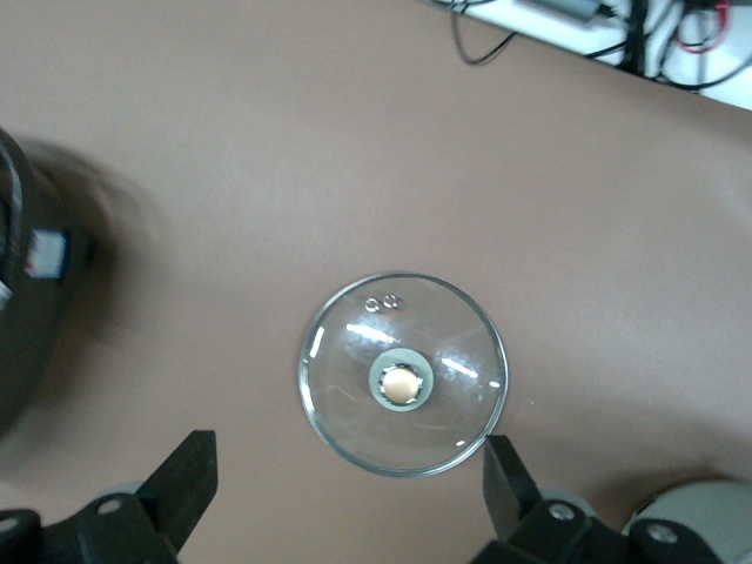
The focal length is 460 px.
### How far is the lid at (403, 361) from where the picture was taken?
19.6 inches

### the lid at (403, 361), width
9.5 inches

